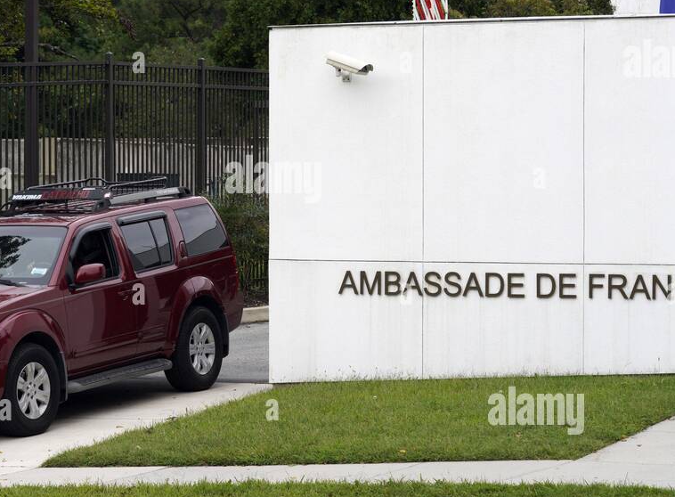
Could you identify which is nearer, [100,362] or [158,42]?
[100,362]

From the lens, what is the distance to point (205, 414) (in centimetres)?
1311

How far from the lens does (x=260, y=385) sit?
15524mm

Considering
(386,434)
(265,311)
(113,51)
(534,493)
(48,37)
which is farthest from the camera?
(113,51)

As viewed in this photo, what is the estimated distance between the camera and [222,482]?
33.1ft

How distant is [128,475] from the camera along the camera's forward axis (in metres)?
10.7

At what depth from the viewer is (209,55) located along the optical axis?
163ft

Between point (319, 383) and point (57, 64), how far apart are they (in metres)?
7.15

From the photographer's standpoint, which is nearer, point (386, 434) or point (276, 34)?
point (386, 434)

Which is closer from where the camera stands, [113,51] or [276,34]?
[276,34]

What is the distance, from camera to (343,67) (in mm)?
14729

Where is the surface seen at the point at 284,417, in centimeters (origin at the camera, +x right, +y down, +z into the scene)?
(-43, 136, 1263)

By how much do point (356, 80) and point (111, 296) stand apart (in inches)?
125

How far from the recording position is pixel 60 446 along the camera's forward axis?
40.3ft

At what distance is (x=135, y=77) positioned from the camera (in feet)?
68.5

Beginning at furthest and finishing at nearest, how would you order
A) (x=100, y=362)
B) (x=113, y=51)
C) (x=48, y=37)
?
(x=113, y=51) → (x=48, y=37) → (x=100, y=362)

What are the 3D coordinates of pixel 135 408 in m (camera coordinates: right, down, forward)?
(-1.84, 1.46, 14.28)

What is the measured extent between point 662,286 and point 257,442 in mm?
4479

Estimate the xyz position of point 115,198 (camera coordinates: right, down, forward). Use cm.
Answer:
(-210, -48, 1476)

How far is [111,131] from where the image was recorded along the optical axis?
20559 millimetres

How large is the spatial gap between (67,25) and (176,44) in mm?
19893

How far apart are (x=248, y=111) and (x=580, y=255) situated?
9091mm

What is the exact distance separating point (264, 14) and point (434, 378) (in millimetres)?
30334
